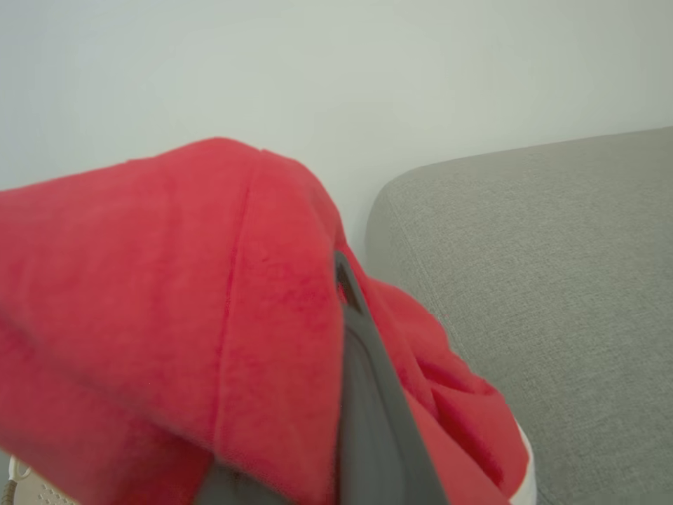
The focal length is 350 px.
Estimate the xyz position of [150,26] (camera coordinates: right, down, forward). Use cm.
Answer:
(-26.1, -32.0, 45.4)

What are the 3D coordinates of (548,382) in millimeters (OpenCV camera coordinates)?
(136, 83, 233)

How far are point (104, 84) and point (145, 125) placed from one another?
0.262 ft

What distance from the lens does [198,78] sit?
0.501 meters

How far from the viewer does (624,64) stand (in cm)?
52.9

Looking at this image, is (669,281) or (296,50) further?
(296,50)

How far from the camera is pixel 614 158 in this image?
44.0cm

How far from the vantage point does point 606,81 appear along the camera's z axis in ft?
1.782

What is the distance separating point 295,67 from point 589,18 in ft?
1.361

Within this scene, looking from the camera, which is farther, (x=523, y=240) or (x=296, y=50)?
(x=296, y=50)

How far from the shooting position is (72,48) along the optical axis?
46.0 centimetres

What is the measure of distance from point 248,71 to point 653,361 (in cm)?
54.6

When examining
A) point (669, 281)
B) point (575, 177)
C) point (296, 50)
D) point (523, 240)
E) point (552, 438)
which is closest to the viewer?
point (552, 438)

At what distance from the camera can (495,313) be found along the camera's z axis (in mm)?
284

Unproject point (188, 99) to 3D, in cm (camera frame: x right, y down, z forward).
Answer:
(-23.2, -24.2, 51.9)

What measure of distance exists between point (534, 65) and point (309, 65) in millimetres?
332

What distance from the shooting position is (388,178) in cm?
62.4

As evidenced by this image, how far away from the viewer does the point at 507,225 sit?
0.356 metres

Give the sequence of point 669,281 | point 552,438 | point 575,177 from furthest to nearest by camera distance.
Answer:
point 575,177 → point 669,281 → point 552,438

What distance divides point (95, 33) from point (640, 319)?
0.688 metres

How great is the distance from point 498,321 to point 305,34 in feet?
1.468

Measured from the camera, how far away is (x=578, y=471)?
19.9cm

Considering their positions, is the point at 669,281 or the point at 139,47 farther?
the point at 139,47
